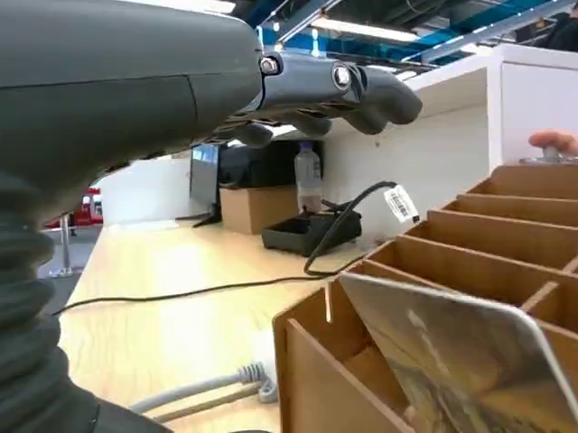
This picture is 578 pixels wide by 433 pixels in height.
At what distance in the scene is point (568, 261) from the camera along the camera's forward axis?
14.3 centimetres

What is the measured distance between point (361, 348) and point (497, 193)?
116mm

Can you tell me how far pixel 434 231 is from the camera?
7.93 inches

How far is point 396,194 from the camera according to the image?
1.030 feet

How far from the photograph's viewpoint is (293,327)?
17.4 cm

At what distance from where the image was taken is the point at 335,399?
0.146 meters

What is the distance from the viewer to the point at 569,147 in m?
0.319

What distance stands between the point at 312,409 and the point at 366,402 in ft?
0.145

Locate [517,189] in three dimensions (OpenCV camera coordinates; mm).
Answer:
(123, -14, 204)

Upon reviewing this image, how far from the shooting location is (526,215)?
0.580ft

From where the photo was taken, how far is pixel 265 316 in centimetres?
38.0

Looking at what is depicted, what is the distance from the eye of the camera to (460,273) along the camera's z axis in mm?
165

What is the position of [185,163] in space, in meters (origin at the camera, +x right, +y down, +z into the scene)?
(-0.283, -0.145, 1.099)

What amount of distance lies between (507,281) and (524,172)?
0.280 ft

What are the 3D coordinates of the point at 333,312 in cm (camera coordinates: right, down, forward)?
(2.1, 4.6, 18.5)
